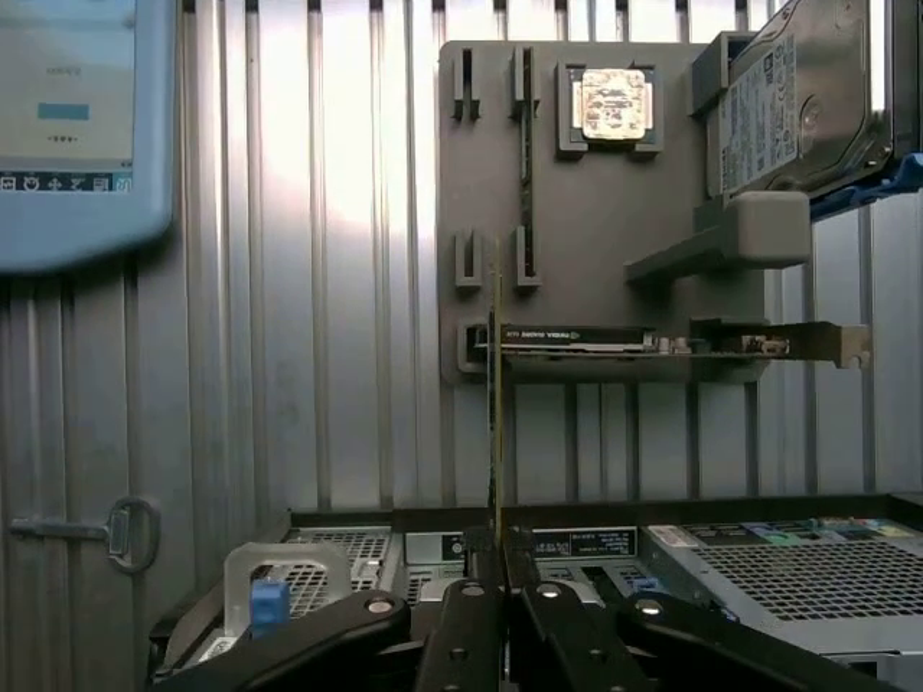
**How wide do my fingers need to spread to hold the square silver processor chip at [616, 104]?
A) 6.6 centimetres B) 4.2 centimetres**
B) 4.2 centimetres

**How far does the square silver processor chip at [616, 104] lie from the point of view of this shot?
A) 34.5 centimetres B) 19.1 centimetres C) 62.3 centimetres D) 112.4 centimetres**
A) 34.5 centimetres

